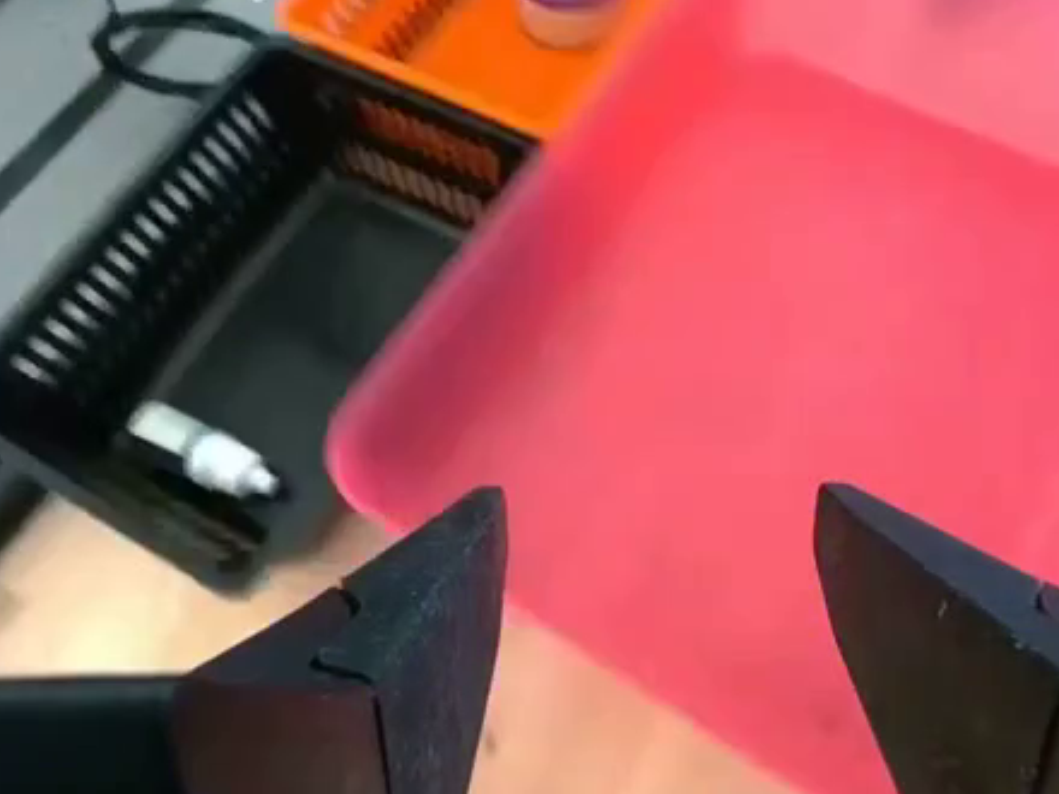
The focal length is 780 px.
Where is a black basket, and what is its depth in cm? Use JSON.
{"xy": [222, 304], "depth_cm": 27.4}
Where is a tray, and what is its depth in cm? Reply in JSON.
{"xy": [879, 258], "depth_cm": 27.6}
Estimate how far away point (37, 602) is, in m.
0.242
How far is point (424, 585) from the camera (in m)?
0.074
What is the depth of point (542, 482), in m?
0.249
